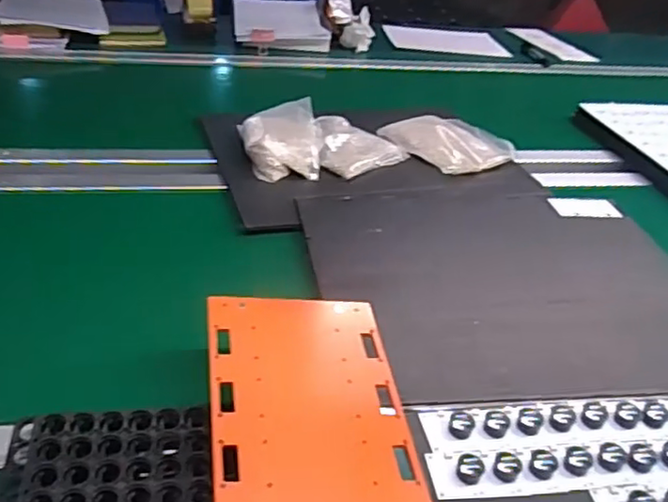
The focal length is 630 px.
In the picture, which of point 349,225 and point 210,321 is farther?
point 349,225

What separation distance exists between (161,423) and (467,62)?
1.25m

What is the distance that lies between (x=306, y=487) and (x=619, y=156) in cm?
91.2

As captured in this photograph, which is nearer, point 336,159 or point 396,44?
point 336,159

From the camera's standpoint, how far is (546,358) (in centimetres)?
71.4

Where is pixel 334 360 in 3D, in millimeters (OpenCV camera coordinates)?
(0, 98, 567)

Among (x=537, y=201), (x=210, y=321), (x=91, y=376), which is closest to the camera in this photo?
(x=210, y=321)

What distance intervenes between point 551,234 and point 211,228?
45.7 cm

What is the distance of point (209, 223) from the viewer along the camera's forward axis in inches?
33.45

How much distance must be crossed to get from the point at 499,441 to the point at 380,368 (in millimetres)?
126

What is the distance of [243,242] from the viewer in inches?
33.17

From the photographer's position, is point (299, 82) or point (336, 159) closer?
point (336, 159)

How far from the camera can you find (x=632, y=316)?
0.79 m

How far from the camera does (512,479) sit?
0.55 m

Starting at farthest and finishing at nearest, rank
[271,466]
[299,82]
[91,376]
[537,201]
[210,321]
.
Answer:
[299,82], [537,201], [91,376], [210,321], [271,466]

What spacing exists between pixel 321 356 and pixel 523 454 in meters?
0.19

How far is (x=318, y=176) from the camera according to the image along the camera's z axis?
0.92 m

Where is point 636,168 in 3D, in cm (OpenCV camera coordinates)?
(50.2, -13.8, 110.6)

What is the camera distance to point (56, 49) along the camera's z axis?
4.129 feet

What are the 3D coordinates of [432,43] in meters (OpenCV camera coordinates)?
(0.242, -0.516, 1.590)

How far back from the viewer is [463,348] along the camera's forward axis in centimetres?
70.8

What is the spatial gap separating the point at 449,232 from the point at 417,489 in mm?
425

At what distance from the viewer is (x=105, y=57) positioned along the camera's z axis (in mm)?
1320
